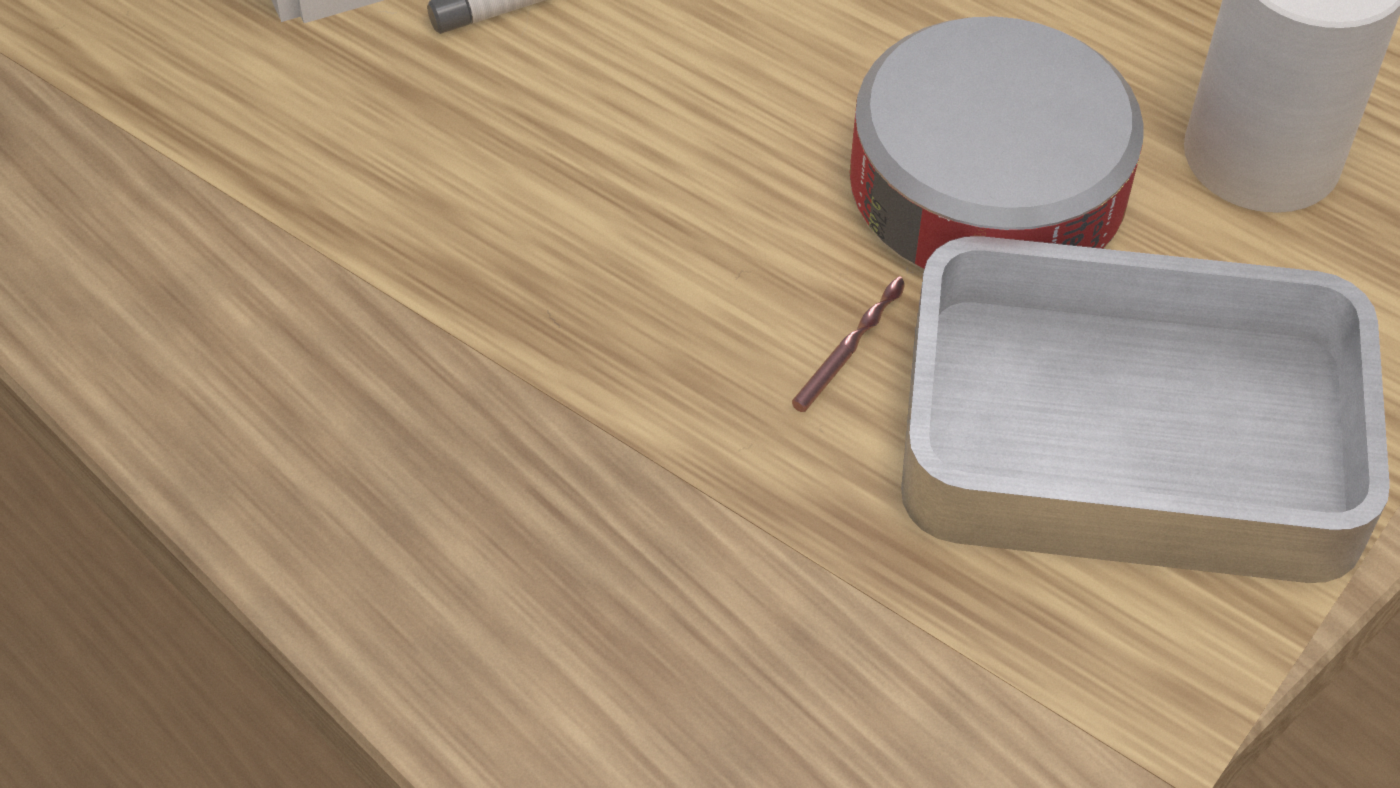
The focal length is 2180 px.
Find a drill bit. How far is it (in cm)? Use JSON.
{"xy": [845, 349], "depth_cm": 62.6}
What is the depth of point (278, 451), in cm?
60.9
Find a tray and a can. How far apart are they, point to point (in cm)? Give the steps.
Tray: pixel (1145, 410), depth ≈ 61.6 cm
Can: pixel (993, 139), depth ≈ 63.4 cm
Difference in the image plane ≈ 8.9 cm
Depth difference = 63.4 - 61.6 = 1.8 cm
Total distance = √(difference in the image plane² + depth difference²) = √(8.9² + 1.8²) = 9.1 cm
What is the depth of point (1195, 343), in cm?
63.0
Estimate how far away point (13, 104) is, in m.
0.687
